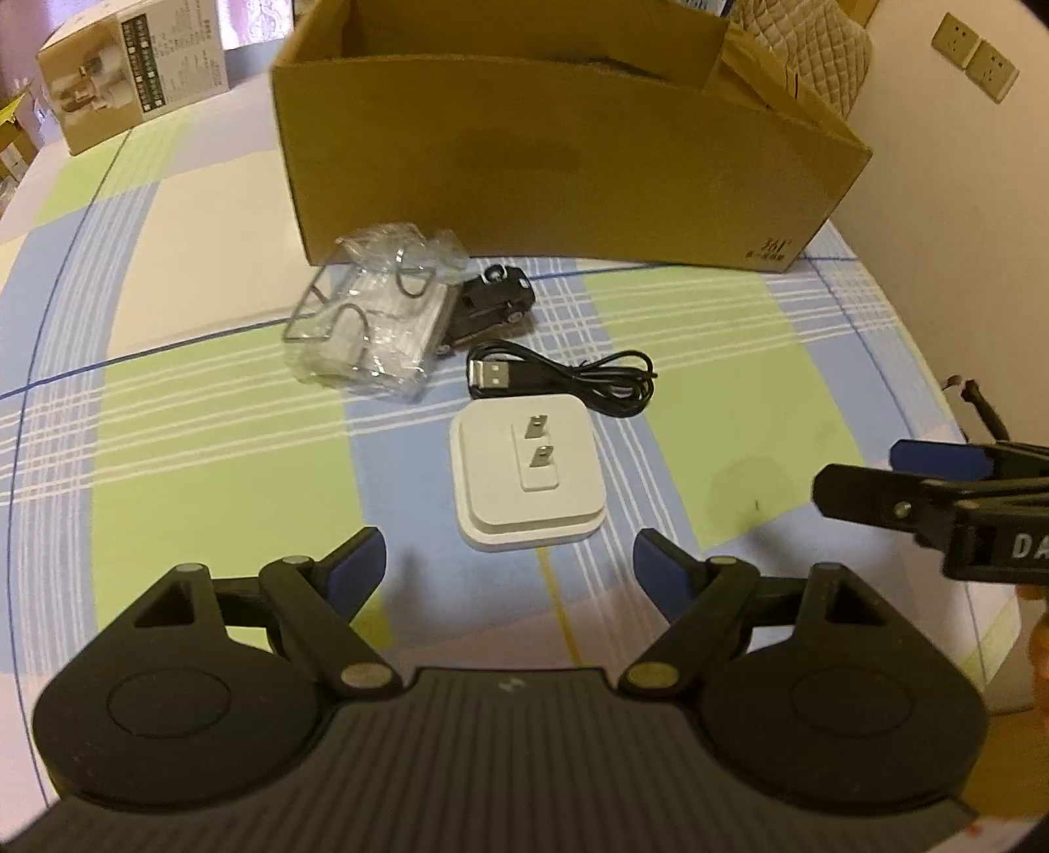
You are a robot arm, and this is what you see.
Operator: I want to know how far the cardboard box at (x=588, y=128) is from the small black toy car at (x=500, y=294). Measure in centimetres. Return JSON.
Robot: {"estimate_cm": 9.4}
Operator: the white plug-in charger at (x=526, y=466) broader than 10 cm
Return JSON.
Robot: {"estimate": false}
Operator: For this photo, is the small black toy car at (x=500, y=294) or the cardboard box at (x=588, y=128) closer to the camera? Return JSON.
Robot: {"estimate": "cardboard box"}
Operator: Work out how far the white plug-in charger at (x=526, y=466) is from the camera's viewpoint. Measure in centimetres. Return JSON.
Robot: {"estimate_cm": 19.2}
